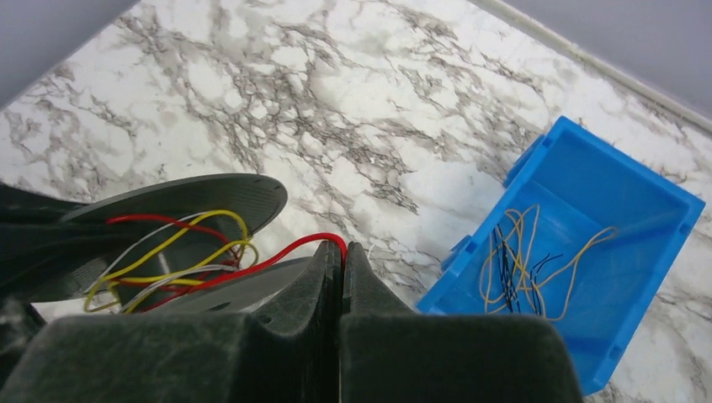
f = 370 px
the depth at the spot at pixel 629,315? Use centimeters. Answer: 30.4
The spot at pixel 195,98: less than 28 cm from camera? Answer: No
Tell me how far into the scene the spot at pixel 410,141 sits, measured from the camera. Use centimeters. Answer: 48.4
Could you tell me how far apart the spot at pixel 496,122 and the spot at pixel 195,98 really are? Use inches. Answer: 16.4
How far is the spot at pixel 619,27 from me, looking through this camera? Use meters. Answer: 0.477
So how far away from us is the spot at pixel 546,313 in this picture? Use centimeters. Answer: 39.9
